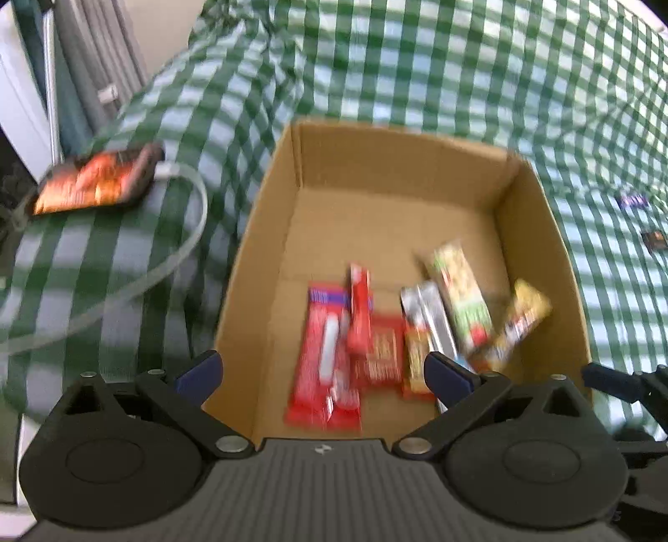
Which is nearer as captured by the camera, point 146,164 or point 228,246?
point 146,164

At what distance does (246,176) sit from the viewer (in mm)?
396

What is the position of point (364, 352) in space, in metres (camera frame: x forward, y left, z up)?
(0.264, -0.034, -0.065)

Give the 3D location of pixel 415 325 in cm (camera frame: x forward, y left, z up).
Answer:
(29.4, -8.9, -4.7)

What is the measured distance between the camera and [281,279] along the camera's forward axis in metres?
0.33

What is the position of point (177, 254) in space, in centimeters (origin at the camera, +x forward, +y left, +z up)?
(24.9, 12.9, 2.1)

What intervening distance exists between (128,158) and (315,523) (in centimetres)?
30.4

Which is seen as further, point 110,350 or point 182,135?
point 182,135

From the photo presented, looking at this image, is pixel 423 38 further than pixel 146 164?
Yes

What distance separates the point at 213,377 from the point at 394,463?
0.10 metres

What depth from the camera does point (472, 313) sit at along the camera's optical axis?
0.910 ft

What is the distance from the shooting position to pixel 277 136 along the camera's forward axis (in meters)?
0.47

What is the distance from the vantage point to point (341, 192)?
39.0 centimetres

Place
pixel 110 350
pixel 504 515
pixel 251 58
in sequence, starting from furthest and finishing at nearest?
pixel 251 58
pixel 110 350
pixel 504 515

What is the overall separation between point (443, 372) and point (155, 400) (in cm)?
10.7

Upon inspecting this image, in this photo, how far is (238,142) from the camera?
35.5cm

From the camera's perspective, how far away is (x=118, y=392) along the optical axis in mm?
78

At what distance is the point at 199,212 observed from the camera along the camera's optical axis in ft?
0.92

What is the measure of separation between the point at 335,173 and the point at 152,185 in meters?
0.22

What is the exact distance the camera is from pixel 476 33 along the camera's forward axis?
389mm

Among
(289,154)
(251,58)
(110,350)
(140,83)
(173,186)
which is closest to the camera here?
(110,350)

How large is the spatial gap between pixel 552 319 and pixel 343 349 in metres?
0.20

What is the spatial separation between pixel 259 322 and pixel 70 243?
0.607ft
